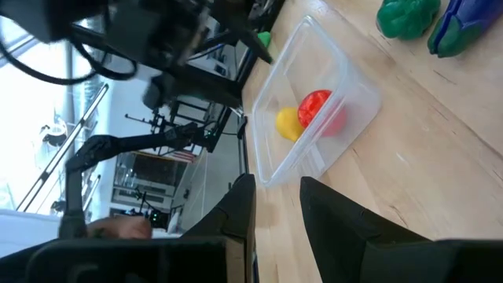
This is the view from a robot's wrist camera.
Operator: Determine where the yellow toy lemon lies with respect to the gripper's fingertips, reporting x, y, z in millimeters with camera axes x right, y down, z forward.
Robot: (45, -42, 249)
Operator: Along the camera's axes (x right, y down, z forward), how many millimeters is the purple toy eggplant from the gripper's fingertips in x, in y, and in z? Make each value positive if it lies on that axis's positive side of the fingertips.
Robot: (140, -106, 62)
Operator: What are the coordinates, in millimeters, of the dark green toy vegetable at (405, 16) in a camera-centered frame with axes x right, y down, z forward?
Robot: (132, -108, 212)
